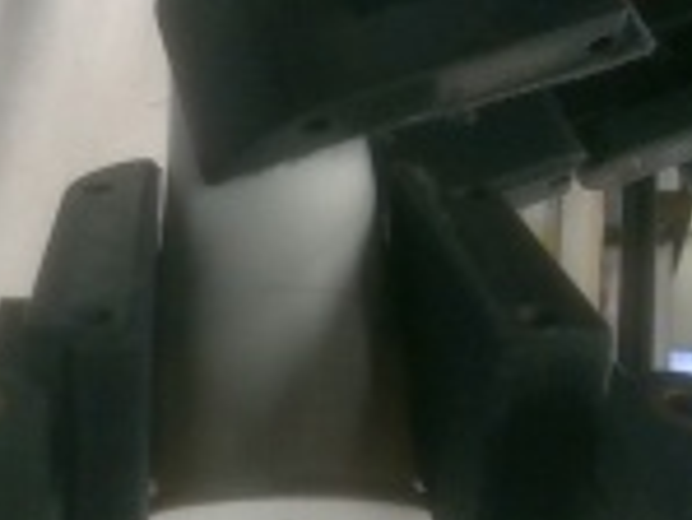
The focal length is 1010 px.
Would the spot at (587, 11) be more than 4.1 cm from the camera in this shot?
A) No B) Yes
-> B)
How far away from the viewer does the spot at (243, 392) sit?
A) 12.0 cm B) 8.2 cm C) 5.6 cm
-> B)
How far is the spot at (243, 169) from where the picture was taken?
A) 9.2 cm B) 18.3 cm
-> A)
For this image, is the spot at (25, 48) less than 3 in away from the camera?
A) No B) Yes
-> A)
